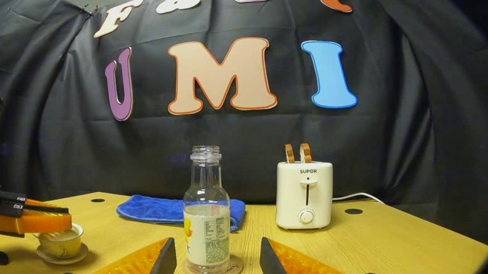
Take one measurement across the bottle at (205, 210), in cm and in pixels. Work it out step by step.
Real size ~ 5.5 cm
Edge pixels: (183, 211), (229, 210)
Size in the image = sqrt((229 - 183)**2 + (211 - 210)**2) = 46 px
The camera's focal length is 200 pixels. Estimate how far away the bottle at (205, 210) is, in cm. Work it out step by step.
Distance = focal length * real size / size in the image = 200 * 5.5 / 46 = 23.9 cm
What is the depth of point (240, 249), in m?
0.32
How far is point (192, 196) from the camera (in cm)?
23.5
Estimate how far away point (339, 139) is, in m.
0.56
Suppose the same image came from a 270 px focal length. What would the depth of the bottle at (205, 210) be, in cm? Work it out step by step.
Distance = focal length * real size / size in the image = 270 * 5.5 / 46 = 32.3 cm
